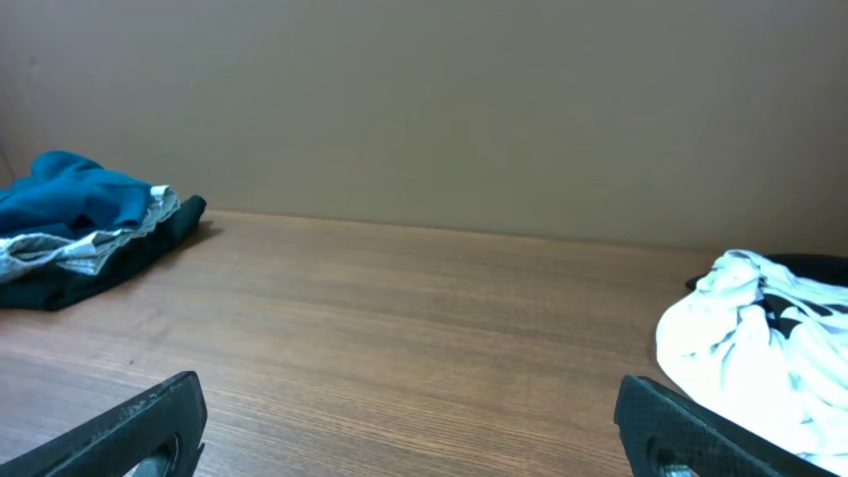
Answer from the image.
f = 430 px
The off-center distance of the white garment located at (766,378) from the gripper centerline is 276 mm right.
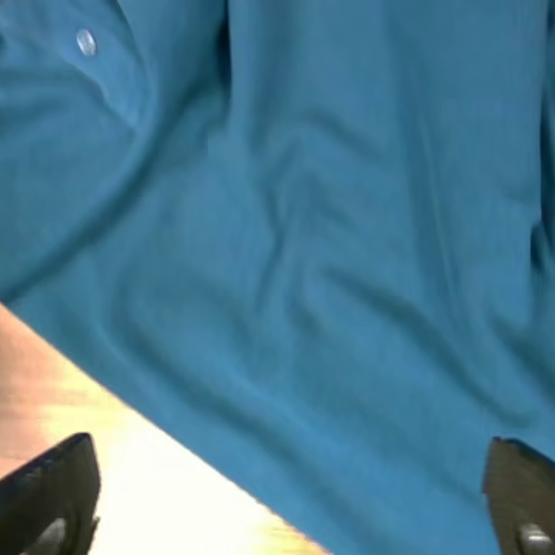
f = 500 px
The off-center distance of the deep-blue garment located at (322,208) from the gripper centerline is 11 mm right.
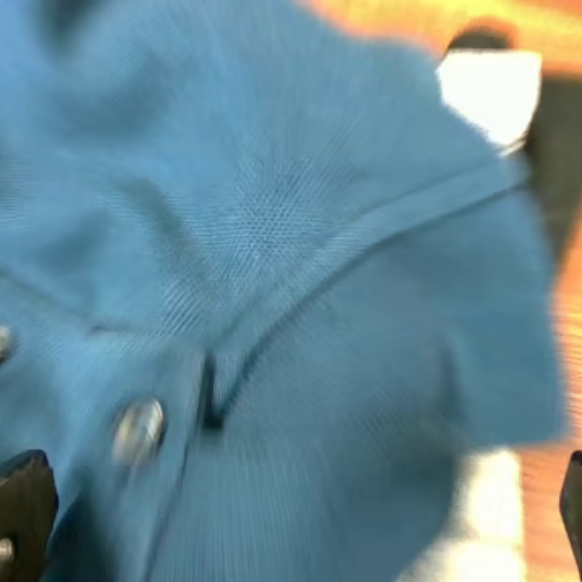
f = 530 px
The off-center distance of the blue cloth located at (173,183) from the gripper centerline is 34 mm left.
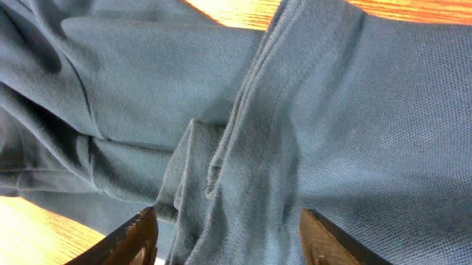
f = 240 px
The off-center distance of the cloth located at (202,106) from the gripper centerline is 23 mm left.
